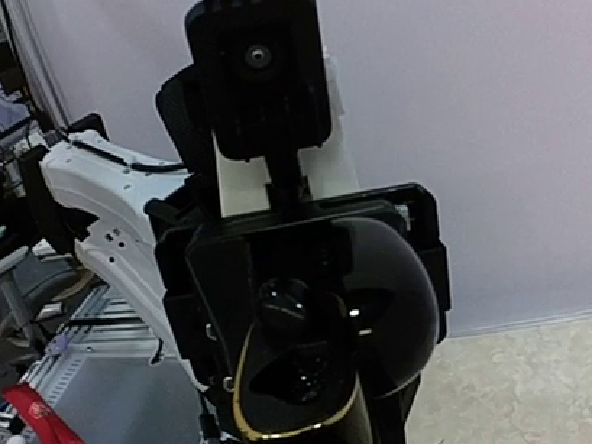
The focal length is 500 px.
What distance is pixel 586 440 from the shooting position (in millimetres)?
397

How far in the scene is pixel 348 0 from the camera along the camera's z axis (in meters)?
0.463

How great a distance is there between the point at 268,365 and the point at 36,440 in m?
0.748

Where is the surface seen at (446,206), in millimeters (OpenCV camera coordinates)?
(175, -19, 556)

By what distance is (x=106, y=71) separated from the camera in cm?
56.9

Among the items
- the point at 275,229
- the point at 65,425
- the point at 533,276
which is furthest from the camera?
the point at 65,425

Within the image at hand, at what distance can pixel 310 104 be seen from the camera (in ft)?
0.459

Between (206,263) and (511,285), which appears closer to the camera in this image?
(206,263)

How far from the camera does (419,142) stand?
524mm

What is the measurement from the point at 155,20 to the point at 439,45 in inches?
12.46

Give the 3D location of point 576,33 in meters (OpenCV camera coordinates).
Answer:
(0.283, -0.192, 0.420)

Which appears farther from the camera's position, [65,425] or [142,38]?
[65,425]

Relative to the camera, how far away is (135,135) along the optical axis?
608 millimetres

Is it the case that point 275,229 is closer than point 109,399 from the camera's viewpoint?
Yes

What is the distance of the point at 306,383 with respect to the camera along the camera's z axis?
0.273 feet

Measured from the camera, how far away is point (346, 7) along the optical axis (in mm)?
467

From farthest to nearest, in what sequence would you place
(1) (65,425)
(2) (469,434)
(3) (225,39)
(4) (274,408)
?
(1) (65,425)
(2) (469,434)
(3) (225,39)
(4) (274,408)

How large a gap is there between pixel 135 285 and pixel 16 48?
378 mm

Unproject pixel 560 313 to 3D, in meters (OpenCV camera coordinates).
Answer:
(0.344, 0.120, 0.573)

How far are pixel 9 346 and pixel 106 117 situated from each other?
244.9 centimetres

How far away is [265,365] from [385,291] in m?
0.027

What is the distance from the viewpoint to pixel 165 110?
0.240m

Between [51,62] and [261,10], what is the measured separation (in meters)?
0.581
